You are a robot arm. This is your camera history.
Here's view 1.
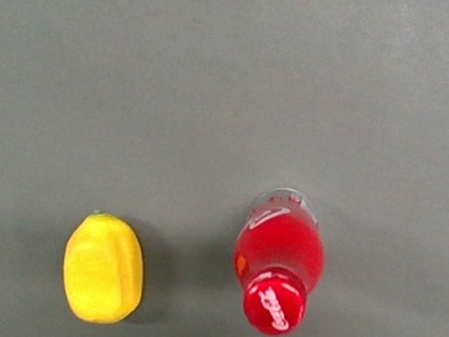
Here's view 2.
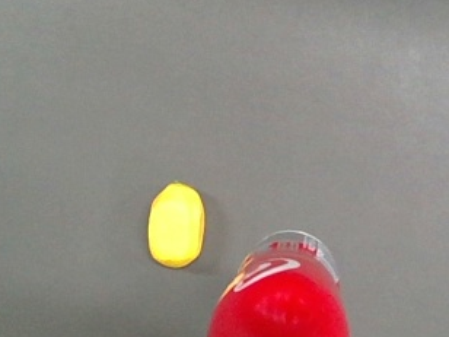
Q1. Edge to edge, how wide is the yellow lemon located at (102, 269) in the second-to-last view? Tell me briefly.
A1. Roughly 5.3 cm.

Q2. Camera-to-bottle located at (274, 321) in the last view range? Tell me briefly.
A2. Around 16.9 cm.

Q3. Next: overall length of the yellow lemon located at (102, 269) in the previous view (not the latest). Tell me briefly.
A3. 7.5 cm.

